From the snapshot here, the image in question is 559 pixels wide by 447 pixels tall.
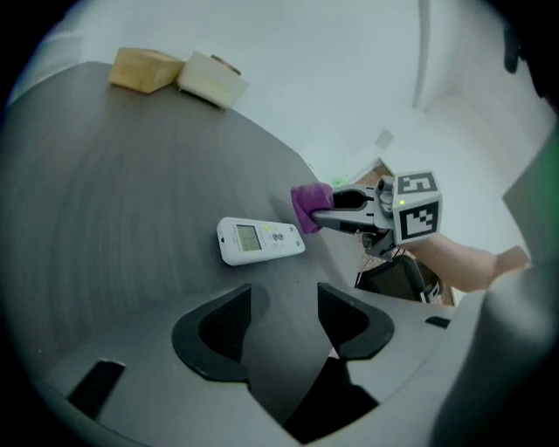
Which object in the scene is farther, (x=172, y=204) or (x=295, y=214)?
(x=295, y=214)

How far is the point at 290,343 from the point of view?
113mm

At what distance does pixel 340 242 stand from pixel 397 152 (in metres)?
1.598

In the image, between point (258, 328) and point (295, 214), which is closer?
point (258, 328)

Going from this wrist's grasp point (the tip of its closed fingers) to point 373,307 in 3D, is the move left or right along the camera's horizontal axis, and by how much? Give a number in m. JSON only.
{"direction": "right", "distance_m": 0.033}

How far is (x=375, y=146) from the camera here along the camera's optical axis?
125.1 centimetres

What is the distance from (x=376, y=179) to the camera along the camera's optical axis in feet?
4.706

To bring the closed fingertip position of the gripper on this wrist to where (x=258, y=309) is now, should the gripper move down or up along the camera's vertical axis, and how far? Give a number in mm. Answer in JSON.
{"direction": "down", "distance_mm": 34}

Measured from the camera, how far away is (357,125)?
86.9cm

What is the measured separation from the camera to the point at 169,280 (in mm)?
77

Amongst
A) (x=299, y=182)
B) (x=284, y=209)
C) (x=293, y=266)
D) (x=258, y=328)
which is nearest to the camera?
(x=258, y=328)

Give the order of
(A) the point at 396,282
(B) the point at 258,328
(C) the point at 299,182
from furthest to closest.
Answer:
(A) the point at 396,282
(C) the point at 299,182
(B) the point at 258,328

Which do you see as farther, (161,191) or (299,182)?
(299,182)

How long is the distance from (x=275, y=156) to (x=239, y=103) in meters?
0.330

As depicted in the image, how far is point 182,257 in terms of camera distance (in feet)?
0.307

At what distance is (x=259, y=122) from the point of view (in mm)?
582

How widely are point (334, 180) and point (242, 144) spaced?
4.831 feet

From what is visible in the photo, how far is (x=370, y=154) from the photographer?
1296mm

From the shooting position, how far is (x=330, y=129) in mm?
820

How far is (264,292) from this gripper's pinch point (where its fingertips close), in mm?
42

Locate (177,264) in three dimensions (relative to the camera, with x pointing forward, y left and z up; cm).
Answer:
(8.8, 8.5, -3.5)

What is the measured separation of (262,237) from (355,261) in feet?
1.443

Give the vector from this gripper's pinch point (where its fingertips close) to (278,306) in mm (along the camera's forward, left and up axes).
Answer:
(22, 12, -42)

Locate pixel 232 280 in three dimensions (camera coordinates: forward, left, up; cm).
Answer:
(11.6, 4.7, -5.7)

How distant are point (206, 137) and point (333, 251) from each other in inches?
15.58

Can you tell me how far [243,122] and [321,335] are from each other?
658 millimetres

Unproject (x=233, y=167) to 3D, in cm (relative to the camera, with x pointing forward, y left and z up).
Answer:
(22.3, 8.7, 9.9)
